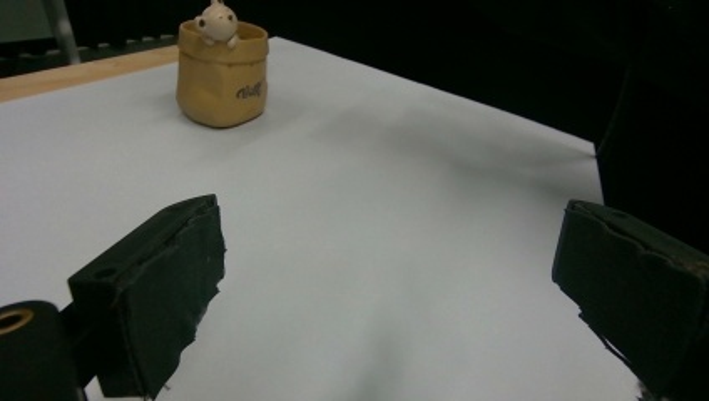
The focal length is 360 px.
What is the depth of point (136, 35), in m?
2.16
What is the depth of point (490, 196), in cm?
32.9
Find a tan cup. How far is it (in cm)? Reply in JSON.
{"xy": [223, 87], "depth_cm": 31.3}
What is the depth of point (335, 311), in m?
0.20
